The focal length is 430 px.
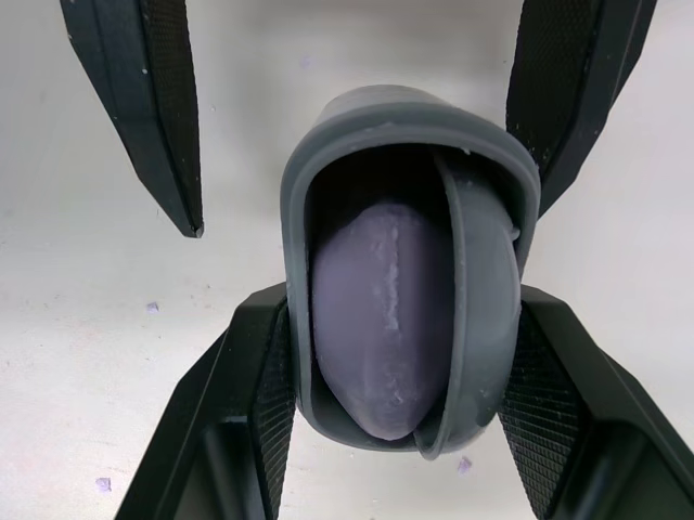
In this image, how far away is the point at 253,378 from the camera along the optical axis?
6.0 centimetres

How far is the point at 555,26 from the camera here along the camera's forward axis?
7.8 cm

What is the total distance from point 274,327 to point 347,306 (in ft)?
0.042

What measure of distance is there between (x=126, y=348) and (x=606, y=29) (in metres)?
0.157

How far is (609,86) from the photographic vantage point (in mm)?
74

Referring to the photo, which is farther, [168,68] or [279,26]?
[279,26]

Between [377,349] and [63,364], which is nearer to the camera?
[377,349]

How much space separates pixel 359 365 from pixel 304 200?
0.086 feet

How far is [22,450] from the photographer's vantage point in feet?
0.488

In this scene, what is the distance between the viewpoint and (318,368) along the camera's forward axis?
0.077m

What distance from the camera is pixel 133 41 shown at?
0.067 meters

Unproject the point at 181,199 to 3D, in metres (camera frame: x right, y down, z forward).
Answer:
(-0.032, -0.012, 0.080)

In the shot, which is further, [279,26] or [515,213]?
[279,26]

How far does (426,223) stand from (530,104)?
4.0 centimetres

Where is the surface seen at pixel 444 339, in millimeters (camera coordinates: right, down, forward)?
(14, 12, 63)

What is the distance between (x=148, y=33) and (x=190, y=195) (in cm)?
2.8

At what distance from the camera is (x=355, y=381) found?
6.4 cm

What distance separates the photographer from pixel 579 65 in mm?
74

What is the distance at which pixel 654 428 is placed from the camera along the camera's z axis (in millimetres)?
57

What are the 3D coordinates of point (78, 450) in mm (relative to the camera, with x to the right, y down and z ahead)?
(-96, 68, 149)
